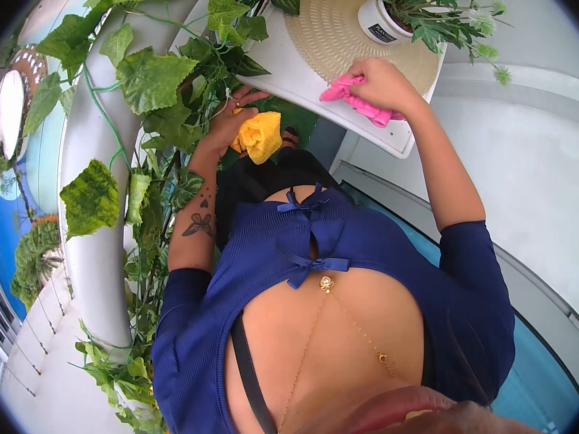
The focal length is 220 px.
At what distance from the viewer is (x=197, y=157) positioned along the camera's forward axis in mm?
312

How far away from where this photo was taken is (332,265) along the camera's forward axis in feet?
0.622

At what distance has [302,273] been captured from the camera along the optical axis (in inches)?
7.52

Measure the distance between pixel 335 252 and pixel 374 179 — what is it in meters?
0.925

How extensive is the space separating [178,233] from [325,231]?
236 millimetres

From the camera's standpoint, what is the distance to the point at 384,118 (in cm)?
27.8

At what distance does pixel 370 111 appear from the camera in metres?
0.280

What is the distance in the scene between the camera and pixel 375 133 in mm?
399

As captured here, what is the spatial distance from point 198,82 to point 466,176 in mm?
374

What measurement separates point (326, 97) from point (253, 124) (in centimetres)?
12.4

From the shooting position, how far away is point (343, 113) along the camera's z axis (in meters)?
0.375

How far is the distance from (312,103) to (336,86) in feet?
0.227

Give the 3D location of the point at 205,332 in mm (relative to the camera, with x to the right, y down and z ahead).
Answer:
(-73, 99, 163)

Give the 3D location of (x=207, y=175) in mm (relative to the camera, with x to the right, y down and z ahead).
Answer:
(-128, -65, 326)

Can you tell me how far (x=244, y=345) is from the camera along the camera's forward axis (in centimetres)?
15.9

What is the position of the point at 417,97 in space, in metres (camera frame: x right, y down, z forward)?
(0.162, -0.155, 0.220)

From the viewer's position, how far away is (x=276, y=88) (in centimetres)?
33.1

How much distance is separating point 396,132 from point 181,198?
0.426m
